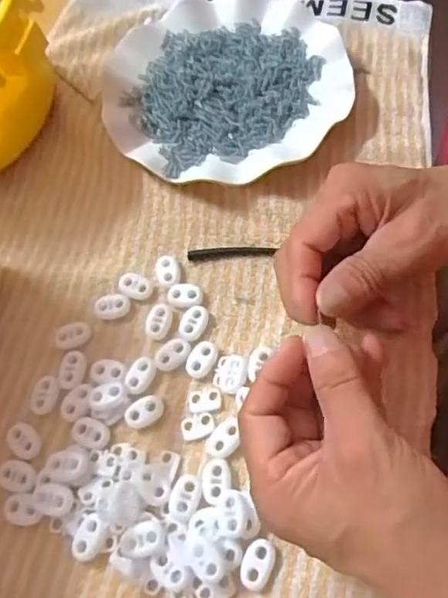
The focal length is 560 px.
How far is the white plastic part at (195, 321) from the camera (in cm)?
34.4
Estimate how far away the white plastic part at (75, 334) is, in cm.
34.7
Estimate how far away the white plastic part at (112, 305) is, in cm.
35.4
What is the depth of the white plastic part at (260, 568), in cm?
28.0
